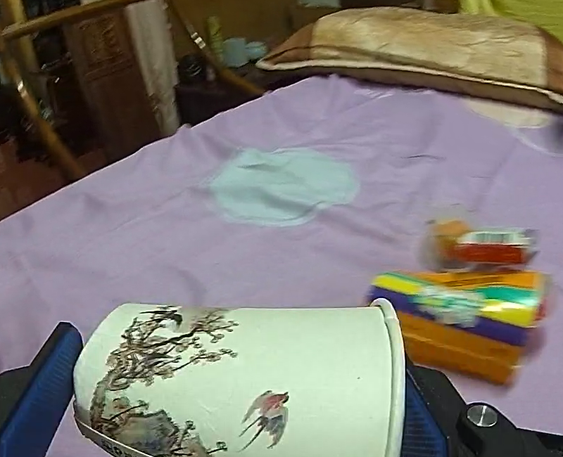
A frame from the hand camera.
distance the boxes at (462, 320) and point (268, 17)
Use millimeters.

2520 mm

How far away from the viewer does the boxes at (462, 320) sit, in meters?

Depth: 0.242 m.

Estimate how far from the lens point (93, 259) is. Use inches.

About 14.0 in.

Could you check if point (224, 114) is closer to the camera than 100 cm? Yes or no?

yes

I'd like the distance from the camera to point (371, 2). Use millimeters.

It's roughly 2272 mm from the lens.

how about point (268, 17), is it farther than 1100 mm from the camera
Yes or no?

yes

